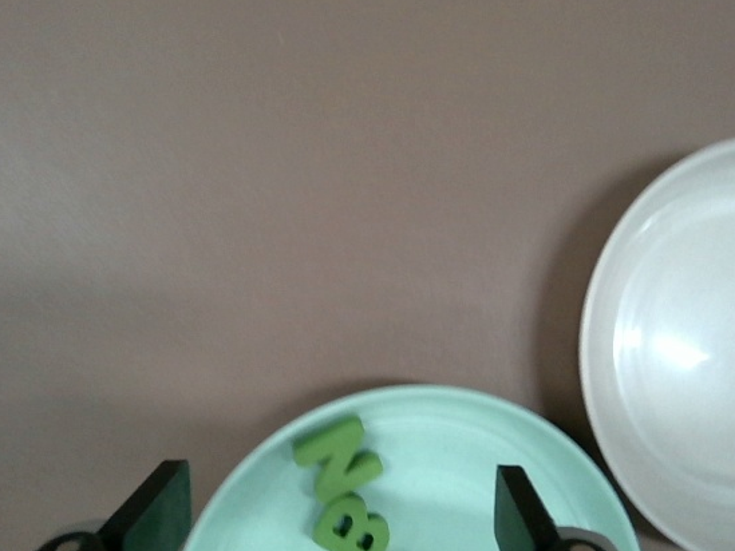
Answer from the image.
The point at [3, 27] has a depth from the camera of 22.5cm.
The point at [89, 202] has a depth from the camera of 22.3cm.
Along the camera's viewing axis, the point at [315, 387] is 22.6cm out.
